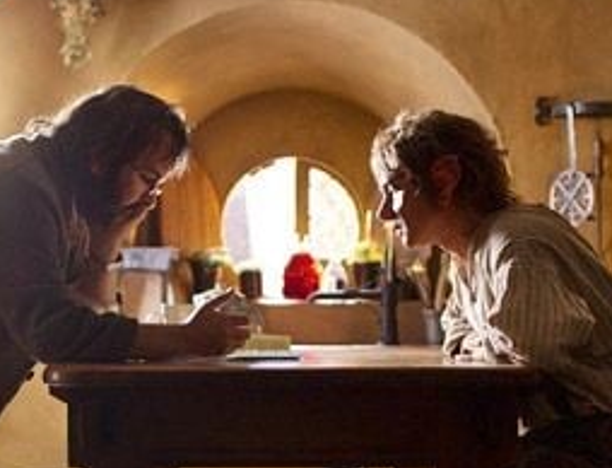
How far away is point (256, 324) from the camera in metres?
4.34

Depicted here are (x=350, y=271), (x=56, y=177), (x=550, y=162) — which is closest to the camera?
(x=56, y=177)

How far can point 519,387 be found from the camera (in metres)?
2.87

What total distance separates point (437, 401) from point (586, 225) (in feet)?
10.8

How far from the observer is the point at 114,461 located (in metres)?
2.91

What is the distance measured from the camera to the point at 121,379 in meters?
2.77

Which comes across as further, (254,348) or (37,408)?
(37,408)

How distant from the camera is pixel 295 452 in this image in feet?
9.60

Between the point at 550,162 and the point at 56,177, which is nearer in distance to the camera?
the point at 56,177

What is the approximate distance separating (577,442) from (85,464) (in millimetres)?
1156

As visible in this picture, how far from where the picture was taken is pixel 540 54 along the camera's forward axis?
617 cm

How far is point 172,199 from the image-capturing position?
786 centimetres

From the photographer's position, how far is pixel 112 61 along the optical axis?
617 cm

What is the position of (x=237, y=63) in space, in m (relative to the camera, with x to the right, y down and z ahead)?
(-0.36, -0.90, 7.31)

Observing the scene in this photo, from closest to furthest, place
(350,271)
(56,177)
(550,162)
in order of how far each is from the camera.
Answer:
1. (56,177)
2. (550,162)
3. (350,271)

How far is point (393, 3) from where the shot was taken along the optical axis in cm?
619

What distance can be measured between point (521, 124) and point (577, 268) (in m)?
3.02

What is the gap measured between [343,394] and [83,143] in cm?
97

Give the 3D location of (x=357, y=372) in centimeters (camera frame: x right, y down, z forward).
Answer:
(11, 29, 280)

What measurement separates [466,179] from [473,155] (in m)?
0.06

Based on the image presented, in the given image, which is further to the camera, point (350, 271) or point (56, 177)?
point (350, 271)

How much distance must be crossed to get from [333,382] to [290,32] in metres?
4.23

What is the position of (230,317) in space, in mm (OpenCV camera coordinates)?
(-179, 198, 3229)
